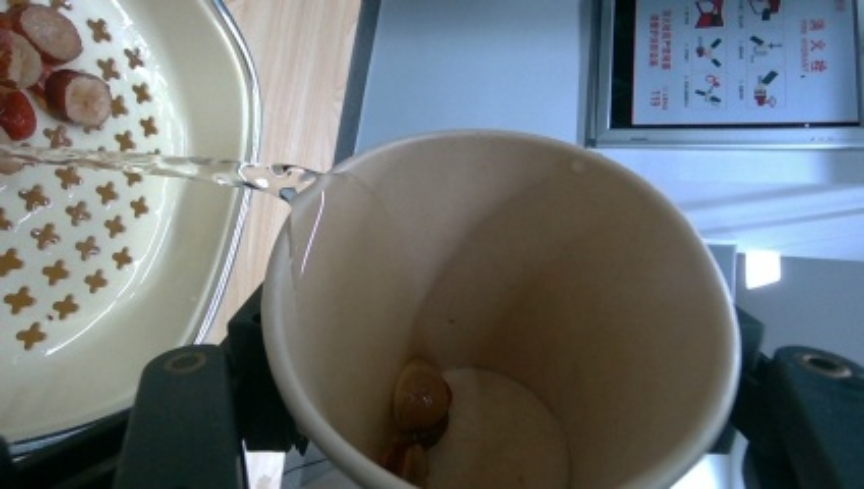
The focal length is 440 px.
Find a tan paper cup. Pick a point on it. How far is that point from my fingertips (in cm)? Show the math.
Where the fingertips would meet: at (466, 269), depth: about 11.2 cm
Tan paper cup: at (481, 253), depth: about 12.1 cm
Forward = object depth - fingertip depth = 12.1 - 11.2 = 0.9 cm
Right of the fingertips: about 0.5 cm
Down from the fingertips: about -0.4 cm
Straight-line distance = sqrt(forward^2 + right^2 + down^2) = sqrt(0.9^2 + 0.5^2 + (-0.4)^2) = 1.1 cm
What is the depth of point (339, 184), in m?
0.085
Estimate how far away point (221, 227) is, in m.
0.163
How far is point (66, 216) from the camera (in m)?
0.130
